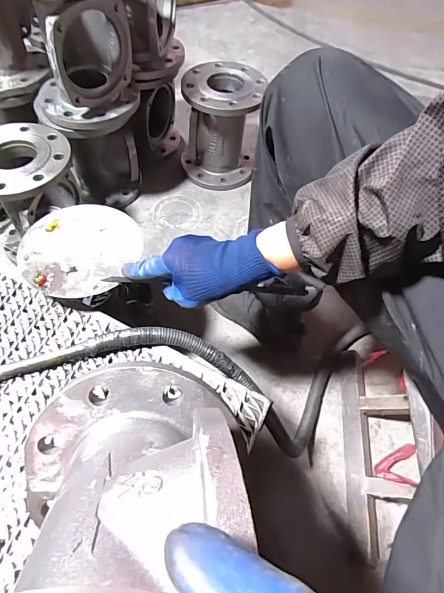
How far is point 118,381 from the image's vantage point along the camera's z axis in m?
0.29

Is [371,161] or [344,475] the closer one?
[371,161]

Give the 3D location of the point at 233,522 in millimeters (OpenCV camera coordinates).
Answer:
(4, 100, 163)

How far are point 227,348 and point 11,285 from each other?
38.0cm

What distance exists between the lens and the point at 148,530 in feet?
0.59

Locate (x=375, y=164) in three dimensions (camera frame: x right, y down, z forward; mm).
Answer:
(128, -112, 308)

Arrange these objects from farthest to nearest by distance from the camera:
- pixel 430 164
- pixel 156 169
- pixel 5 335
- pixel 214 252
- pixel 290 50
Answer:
pixel 290 50
pixel 156 169
pixel 5 335
pixel 214 252
pixel 430 164

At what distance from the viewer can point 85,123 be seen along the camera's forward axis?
62.9 cm

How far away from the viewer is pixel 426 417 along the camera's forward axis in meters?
0.42

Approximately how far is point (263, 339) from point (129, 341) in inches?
12.58

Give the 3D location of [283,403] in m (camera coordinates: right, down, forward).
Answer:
(0.104, 0.188, 0.643)

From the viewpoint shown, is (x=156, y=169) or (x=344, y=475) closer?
(x=344, y=475)

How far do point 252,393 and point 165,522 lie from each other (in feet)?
0.82

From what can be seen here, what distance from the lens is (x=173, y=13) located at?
76.8 cm

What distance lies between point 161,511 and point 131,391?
0.12 m

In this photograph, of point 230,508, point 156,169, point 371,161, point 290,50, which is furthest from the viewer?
point 290,50

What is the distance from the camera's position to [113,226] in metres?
0.51

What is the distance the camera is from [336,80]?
0.37 meters

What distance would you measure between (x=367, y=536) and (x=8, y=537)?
460 mm

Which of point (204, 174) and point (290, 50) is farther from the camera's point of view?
point (290, 50)

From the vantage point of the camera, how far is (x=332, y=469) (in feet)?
1.95

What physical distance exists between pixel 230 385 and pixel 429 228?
26.3 cm

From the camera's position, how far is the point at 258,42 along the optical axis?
1.42 meters
